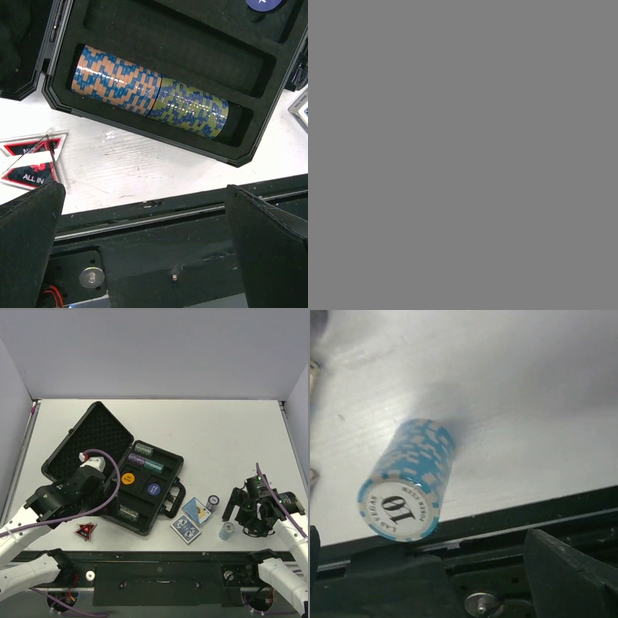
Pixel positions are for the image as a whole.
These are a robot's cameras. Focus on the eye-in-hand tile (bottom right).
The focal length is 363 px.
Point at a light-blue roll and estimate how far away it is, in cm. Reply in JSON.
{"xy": [407, 484], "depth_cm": 16.4}
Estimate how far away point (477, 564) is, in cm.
27.1
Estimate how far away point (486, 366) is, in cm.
19.5
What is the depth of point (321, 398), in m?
0.22
